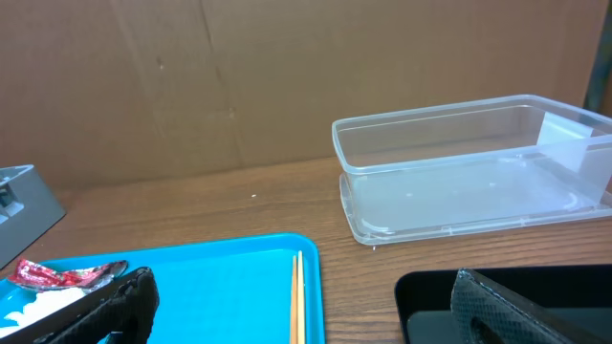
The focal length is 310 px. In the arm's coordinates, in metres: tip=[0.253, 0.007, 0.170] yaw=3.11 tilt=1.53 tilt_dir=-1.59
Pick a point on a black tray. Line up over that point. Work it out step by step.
Black tray: pixel (570, 290)
Where the gripper would land: below the image
Offset right in the image ≈ 0.200 m
Offset up in the image ≈ 0.118 m
Image right, in the arm's axes = (cos(yaw), sin(yaw)) = (cos(3.11), sin(3.11)) = (-1.000, 0.032)
Image up, in the arm's axes = (-sin(yaw), cos(yaw)) = (-0.032, -1.000)
Move = offset right * image right + offset up * image up = 0.200 * (-1.000, 0.032) + 0.118 * (-0.032, -1.000) = (-0.204, -0.112) m
Target = tip + move = (0.253, 0.007) + (-0.204, -0.112) = (0.049, -0.105) m
Distance to move = sqrt((-0.204)^2 + (-0.112)^2) = 0.233 m
Lined up to begin with (within 0.02 m)? 0.233 >= 0.02, so no
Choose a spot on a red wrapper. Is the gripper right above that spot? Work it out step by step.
Red wrapper: pixel (34, 277)
Where the gripper would land: below the image
Offset right in the image ≈ -0.351 m
Offset up in the image ≈ 0.199 m
Image right, in the arm's axes = (cos(yaw), sin(yaw)) = (cos(3.11), sin(3.11)) = (-1.000, 0.032)
Image up, in the arm's axes = (-sin(yaw), cos(yaw)) = (-0.032, -1.000)
Move = offset right * image right + offset up * image up = -0.351 * (-1.000, 0.032) + 0.199 * (-0.032, -1.000) = (0.345, -0.210) m
Target = tip + move = (0.253, 0.007) + (0.345, -0.210) = (0.598, -0.203) m
Distance to move = sqrt(0.345^2 + (-0.210)^2) = 0.404 m
Lined up (within 0.02 m)? 0.404 >= 0.02, so no
